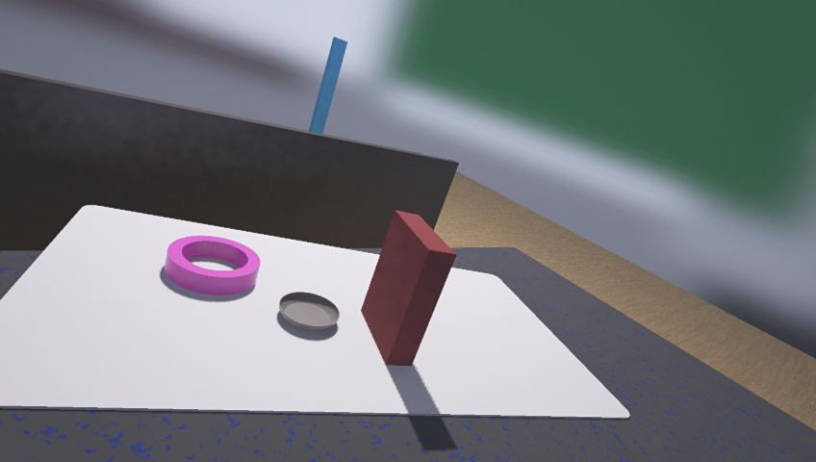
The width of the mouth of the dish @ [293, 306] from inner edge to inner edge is 0.070 m.
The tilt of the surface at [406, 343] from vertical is 0°.
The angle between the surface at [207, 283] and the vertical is 0°.
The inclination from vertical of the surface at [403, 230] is 1°.
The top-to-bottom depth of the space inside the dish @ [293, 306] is 0.011 m.
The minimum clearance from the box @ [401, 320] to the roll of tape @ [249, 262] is 0.137 m.
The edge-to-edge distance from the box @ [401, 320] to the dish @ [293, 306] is 0.039 m.
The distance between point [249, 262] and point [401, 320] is 0.214 m.
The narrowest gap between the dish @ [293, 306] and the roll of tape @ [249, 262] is 0.046 m.
